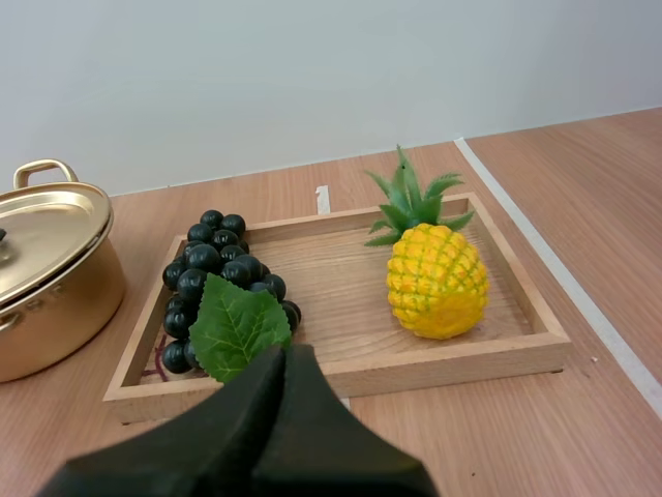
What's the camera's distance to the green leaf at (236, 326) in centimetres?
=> Roughly 22.2 centimetres
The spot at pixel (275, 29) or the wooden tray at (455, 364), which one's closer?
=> The wooden tray at (455, 364)
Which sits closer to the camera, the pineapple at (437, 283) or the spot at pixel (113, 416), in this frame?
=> The pineapple at (437, 283)
